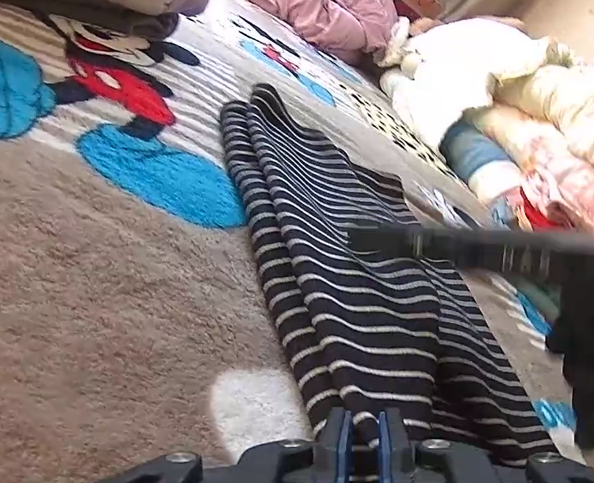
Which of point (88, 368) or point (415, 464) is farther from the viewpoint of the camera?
point (88, 368)

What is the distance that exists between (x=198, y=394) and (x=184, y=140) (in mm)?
204

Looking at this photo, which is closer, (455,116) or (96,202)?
(96,202)

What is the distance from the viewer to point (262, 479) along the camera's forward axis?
0.277 ft

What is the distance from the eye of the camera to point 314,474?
9.7cm

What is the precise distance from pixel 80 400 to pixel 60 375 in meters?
0.010

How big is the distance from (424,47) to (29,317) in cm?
145.9

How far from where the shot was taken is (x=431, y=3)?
1.846 metres

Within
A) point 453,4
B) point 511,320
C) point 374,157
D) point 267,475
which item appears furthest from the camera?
point 453,4

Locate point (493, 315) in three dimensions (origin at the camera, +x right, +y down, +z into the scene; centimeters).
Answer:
(19.1, 7.0, 47.4)

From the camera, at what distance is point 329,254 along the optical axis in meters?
0.279

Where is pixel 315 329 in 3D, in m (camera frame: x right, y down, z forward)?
(0.008, 0.038, 0.222)

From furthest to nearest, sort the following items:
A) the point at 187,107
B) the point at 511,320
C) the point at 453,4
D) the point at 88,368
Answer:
the point at 453,4 > the point at 511,320 > the point at 187,107 > the point at 88,368

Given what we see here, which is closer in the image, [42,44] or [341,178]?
[42,44]

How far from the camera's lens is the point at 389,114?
1.184 m

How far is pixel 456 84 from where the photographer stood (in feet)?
3.816

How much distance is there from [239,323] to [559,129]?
3.248 ft

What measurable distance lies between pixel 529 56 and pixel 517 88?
9.8cm

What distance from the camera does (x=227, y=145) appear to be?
0.361m

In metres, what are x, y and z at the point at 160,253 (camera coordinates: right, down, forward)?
(-0.060, 0.004, 0.222)

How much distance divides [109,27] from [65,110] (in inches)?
8.55

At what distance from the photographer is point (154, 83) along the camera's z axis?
0.384 metres

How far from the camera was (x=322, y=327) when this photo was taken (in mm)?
224
